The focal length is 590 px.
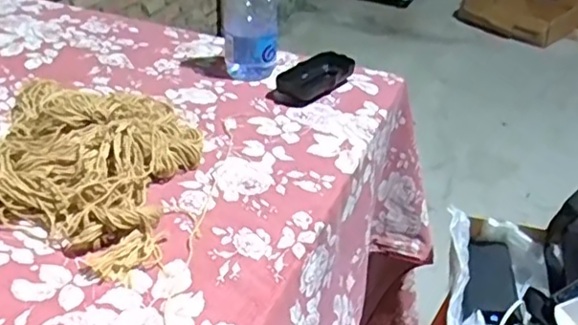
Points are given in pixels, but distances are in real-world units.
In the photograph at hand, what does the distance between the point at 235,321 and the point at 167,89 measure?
369mm

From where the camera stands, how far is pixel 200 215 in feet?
1.70

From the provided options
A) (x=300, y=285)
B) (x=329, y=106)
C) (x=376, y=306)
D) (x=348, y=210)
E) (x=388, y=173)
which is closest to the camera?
(x=300, y=285)

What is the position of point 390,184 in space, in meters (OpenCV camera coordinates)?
(0.141, 0.031, 0.815)

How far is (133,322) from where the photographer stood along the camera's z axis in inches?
16.55

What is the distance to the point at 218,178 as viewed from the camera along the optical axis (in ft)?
1.86

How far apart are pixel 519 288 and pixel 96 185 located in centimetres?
59.8

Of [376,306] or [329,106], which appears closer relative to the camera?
[329,106]

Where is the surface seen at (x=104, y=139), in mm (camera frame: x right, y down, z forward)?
(-168, -21, 538)

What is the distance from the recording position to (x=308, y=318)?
1.672 ft

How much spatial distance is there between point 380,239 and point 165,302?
0.47 metres

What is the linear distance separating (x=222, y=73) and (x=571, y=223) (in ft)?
1.66

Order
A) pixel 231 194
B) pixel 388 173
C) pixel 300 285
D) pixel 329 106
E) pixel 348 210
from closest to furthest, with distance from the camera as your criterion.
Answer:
pixel 300 285 < pixel 231 194 < pixel 348 210 < pixel 329 106 < pixel 388 173

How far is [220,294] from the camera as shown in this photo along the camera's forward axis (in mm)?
443

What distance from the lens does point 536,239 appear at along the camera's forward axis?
0.83 meters

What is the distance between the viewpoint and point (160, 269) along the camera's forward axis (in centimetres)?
46.4

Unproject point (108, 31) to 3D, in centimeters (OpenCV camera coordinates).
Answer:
(-26.1, -19.0, 85.1)

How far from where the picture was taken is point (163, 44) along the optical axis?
816 mm

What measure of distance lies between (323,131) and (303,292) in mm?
211

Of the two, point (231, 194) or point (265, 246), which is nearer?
point (265, 246)

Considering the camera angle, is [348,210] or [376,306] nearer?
[348,210]

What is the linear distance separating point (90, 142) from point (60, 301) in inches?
6.11

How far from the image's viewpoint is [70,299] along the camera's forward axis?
0.44 m
